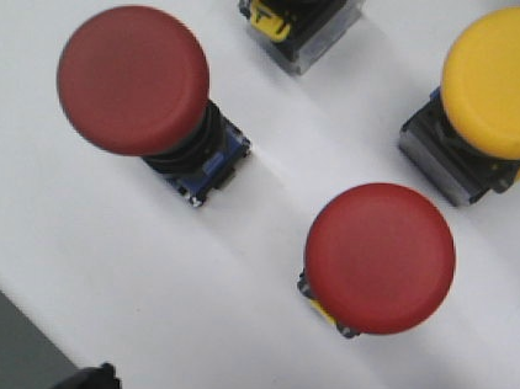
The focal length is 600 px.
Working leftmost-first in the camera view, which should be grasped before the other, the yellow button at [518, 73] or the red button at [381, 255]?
the red button
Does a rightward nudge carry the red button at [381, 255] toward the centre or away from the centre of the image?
away from the centre
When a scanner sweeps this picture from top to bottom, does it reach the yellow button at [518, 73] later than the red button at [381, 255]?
no
